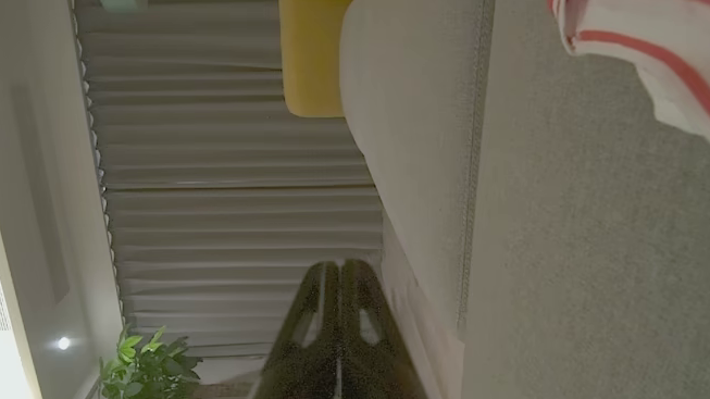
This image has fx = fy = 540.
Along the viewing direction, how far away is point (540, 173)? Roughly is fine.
From the lens, point (540, 173) is about 11 in away.

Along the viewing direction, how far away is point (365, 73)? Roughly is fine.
From the lens, point (365, 73) is about 54 in away.

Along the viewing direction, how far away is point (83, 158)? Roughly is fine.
From the lens, point (83, 158) is about 142 in away.

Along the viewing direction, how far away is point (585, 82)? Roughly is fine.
From the lens, point (585, 82) is about 9 in away.

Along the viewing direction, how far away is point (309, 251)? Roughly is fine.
From the lens, point (309, 251) is about 156 in away.

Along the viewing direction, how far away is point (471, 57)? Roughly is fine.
From the lens, point (471, 57) is about 22 in away.

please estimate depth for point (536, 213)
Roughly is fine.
Relative to the camera, point (536, 213) sits at a depth of 11 in.

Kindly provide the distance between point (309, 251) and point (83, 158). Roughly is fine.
The 3D distance between point (309, 251) and point (83, 158) comes to 67 in.

